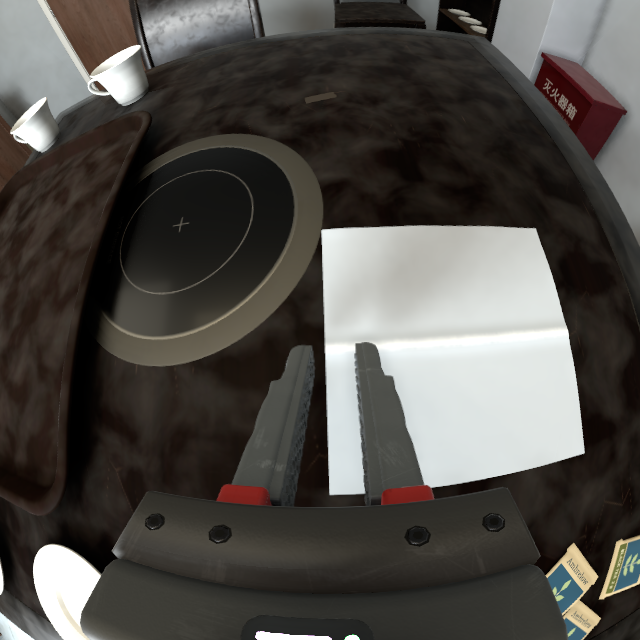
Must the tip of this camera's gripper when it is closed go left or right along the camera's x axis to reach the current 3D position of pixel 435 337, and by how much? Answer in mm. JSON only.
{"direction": "right", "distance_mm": 65}

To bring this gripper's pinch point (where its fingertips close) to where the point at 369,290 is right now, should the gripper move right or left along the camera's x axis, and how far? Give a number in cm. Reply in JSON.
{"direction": "right", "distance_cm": 2.5}

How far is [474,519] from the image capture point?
47 mm

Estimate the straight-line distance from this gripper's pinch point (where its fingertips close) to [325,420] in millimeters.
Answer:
42

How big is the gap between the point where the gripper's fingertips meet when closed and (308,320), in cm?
4.4

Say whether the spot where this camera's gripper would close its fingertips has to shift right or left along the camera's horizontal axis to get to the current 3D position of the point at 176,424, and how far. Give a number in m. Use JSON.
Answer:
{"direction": "left", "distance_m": 0.102}

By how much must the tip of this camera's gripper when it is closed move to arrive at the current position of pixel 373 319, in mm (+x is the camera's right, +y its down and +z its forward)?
(26, -21, 32)

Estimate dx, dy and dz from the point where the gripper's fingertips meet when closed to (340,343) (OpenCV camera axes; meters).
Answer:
(0.005, -0.006, 0.028)

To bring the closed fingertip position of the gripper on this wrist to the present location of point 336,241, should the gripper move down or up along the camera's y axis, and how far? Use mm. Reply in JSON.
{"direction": "up", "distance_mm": 76}

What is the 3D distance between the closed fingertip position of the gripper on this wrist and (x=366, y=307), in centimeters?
5.1

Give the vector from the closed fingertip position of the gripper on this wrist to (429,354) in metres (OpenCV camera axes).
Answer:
(0.060, 0.001, 0.021)

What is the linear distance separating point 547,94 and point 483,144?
1.19m

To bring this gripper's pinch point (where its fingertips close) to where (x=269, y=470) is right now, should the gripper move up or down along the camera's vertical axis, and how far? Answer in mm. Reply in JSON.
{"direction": "down", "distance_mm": 21}

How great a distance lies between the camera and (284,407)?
4.29 inches

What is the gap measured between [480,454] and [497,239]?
156 mm

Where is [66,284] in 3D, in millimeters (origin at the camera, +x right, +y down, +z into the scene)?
(-242, -34, 235)

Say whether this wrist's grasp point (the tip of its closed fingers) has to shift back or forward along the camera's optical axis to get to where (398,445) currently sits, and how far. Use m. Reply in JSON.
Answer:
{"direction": "back", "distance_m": 0.082}

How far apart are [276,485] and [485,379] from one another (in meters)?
0.16

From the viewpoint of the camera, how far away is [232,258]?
0.738 ft

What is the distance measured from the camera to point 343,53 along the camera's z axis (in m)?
0.33
